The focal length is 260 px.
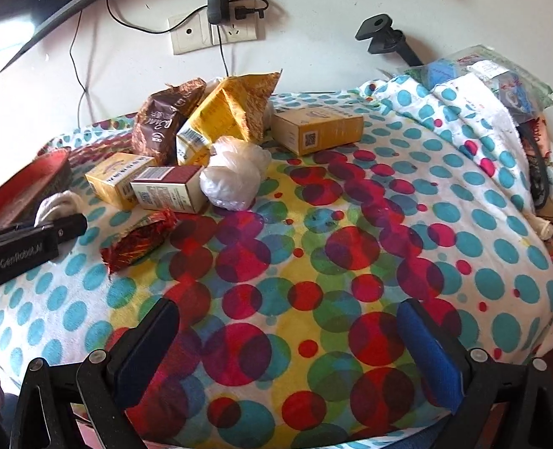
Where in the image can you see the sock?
[56, 205]

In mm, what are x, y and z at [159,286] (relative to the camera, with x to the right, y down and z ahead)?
(-73, 38, 146)

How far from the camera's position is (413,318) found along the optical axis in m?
0.093

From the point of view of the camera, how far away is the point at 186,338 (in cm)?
11.9

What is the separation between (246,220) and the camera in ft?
0.604

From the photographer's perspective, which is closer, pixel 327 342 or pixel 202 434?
pixel 202 434

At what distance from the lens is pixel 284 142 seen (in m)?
0.250

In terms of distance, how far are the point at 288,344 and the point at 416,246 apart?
0.329 ft

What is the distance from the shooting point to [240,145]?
0.634 ft

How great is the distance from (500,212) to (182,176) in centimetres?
26.3

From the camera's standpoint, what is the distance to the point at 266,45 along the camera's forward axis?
406 mm

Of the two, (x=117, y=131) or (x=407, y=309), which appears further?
(x=117, y=131)

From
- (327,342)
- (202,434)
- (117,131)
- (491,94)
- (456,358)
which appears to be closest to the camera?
(456,358)

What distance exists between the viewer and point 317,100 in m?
0.410

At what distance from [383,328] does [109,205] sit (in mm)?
261

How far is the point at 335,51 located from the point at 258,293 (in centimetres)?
47.5

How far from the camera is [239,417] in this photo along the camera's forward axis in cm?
8.8

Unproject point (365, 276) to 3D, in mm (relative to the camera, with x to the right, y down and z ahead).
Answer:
(50, 29, 137)
